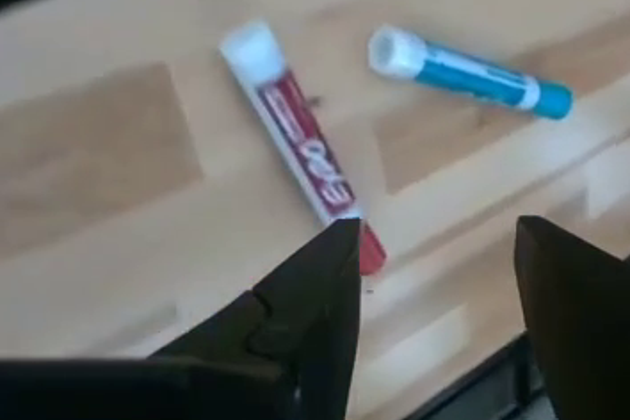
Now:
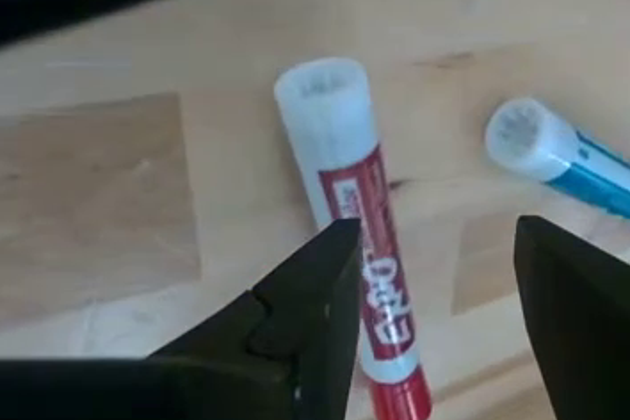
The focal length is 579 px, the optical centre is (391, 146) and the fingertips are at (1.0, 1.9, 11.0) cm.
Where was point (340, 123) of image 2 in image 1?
[259, 55]
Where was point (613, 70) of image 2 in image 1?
out of view
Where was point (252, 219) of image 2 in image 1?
[228, 135]
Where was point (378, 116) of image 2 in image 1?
[284, 52]
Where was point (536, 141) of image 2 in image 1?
[394, 50]
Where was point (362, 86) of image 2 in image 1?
[265, 34]
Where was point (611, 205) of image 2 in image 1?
[472, 89]
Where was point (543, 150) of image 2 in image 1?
[400, 55]
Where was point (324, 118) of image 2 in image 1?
[249, 54]
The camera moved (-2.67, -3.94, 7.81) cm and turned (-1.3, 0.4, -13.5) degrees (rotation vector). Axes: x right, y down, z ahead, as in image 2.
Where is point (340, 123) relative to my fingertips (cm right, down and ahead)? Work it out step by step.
Match in image 1: (259, 55)
Lens distortion: small
With the camera's turn undone = (259, 55) rotated by (1.3, -0.4, 13.5) degrees = (281, 12)
Parallax in y = 12 - 123 = -111 px
Pixels from centre = 12 - 146 = -134 px
Depth = (focal length × move down - pixels from centre × move ahead) / parallax = (579 × (-3.94) - (-134) × 7.81) / (-111) = (-2281.26 - (-1046.54)) / (-111) = -1234.72 / (-111) = 11.1 cm
Right of the camera = (x - centre x) × depth / focal length = (340 - 391) × 11.1 / 579 = -1.0 cm
Down from the camera = (y - centre y) × depth / focal length = (123 - 146) × 11.1 / 579 = -0.4 cm
From the fingertips = (right, down, depth) - fingertips = (-1.0, -0.4, 11.1) - (1.0, 1.9, 11.0) = (-2.0, -2.3, 0.1) cm
Between the fingers? no
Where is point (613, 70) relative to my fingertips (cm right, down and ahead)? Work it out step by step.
Match in image 1: out of view, so can't triangulate
Estimated depth ≈ 16.8 cm
Right of the camera = (x - centre x) × depth / focal length = (613 - 391) × 16.8 / 579 = 6.4 cm
Down from the camera = (y - centre y) × depth / focal length = (70 - 146) × 16.8 / 579 = -2.2 cm
From the fingertips = (right, down, depth) - fingertips = (6.4, -2.2, 16.8) - (1.0, 1.9, 11.0) = (5.4, -4.1, 5.8) cm
Between the fingers? no
